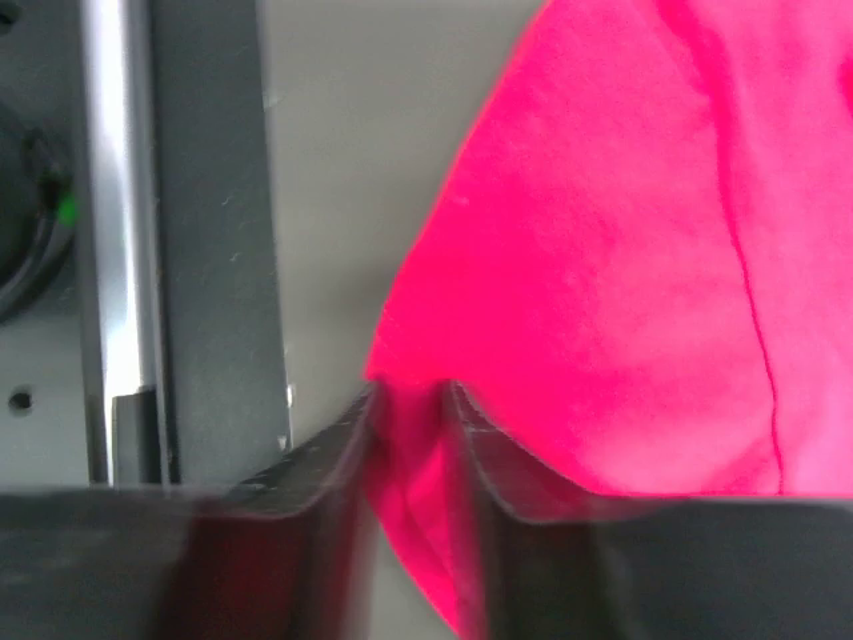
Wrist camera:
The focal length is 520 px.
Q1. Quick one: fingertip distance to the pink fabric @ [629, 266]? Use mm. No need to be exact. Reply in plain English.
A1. I'd put it at 85 mm.

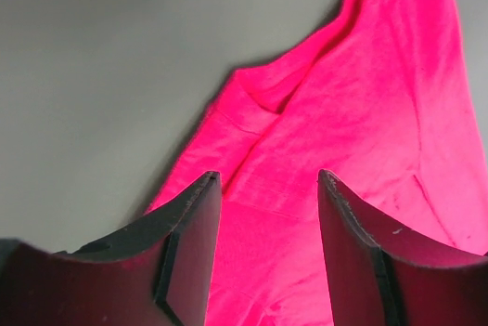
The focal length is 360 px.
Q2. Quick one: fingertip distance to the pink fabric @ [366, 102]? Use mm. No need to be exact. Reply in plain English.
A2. I'd put it at 175 mm.

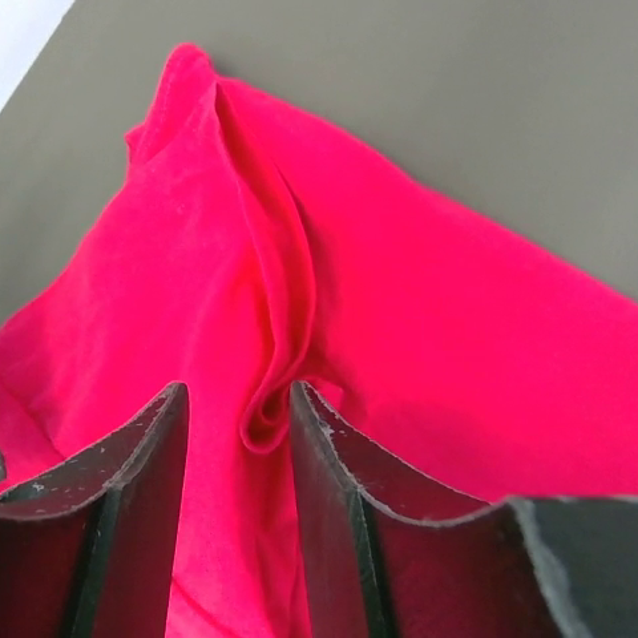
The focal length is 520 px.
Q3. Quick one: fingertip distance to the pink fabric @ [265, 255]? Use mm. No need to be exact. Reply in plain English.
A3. I'd put it at 59 mm.

